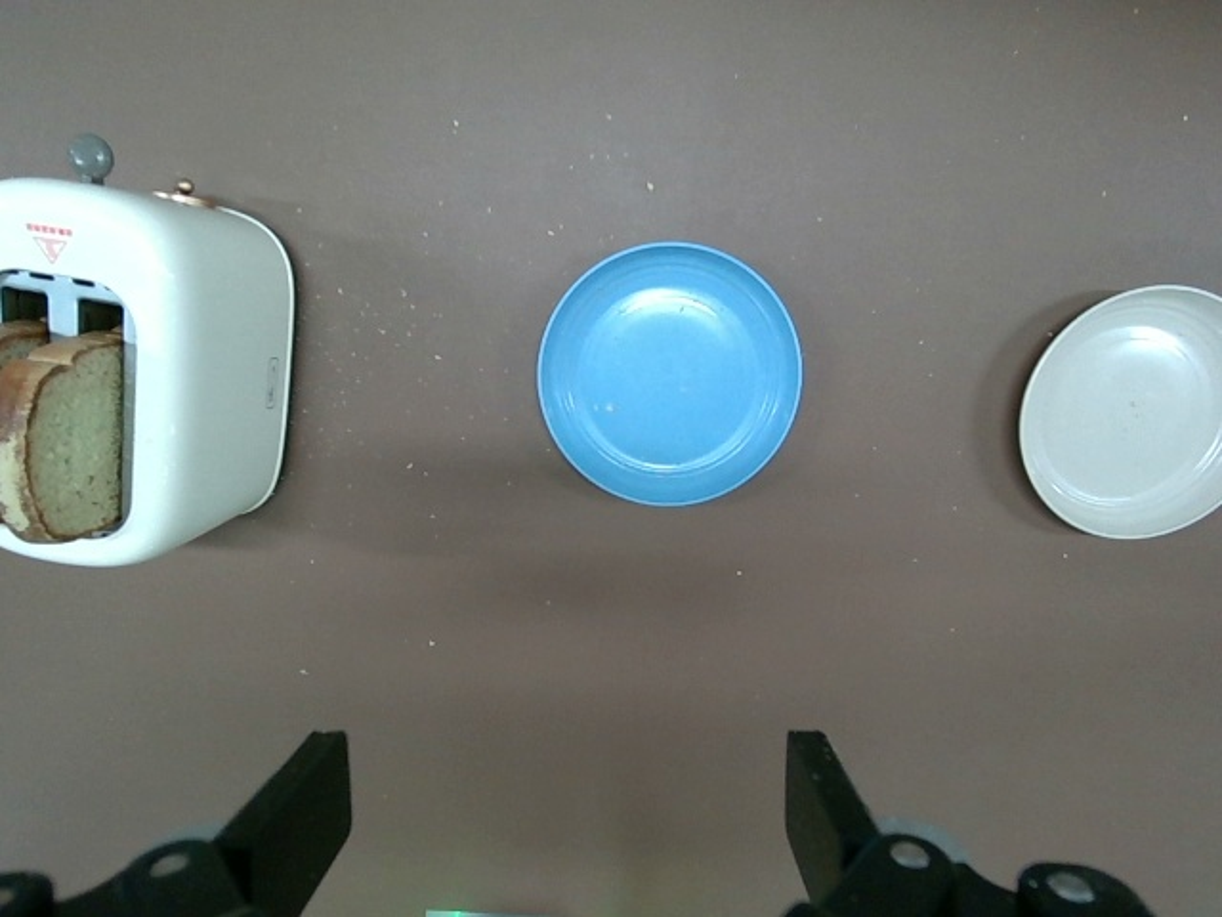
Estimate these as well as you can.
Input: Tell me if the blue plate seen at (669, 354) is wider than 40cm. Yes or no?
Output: no
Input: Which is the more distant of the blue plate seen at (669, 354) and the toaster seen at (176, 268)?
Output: blue plate
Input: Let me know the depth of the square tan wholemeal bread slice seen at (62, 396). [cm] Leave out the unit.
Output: 37.6
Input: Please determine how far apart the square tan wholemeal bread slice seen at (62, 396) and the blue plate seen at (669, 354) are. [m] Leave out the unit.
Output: 0.382
